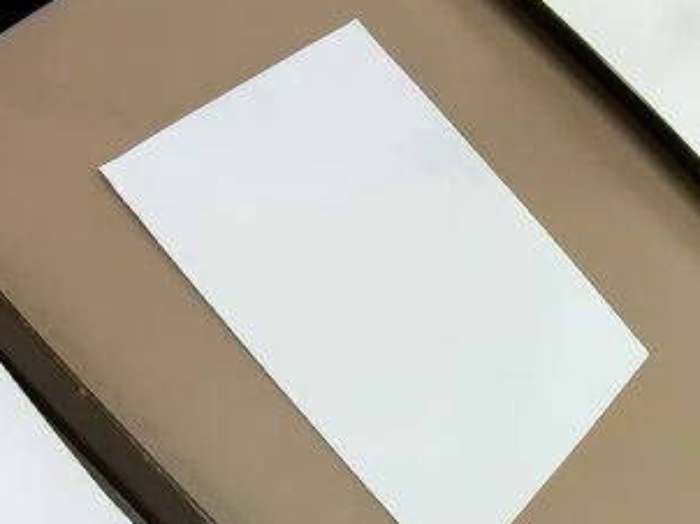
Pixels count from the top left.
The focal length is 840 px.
I'd like to know how much farther pixel (390, 263) is than pixel (256, 492) from where the camera is. around 7.9 cm
Tell me if pixel (154, 100) is beyond 20 cm from the camera. (Y/N) Y
Along the viewing direction, how far away is pixel (494, 170)? around 54.0 cm
